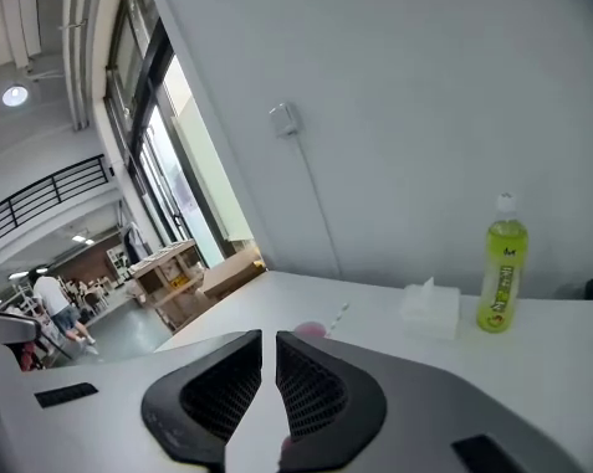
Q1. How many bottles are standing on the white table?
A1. Just one bottle.

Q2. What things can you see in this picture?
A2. I can see a yellow-green drink, white tissues, a pinkish object and a pale striped stick on a white table, with cardboard boxes, tall windows, a railing and a person in the background.

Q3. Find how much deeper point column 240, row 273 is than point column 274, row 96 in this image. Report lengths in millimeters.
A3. By about 263 millimetres.

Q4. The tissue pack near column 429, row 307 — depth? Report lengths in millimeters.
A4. 279 millimetres.

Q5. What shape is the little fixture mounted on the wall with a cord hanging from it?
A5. It is a roughly square box.

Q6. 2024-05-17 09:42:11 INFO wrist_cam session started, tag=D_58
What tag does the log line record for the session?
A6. The log line records the tag D_58.

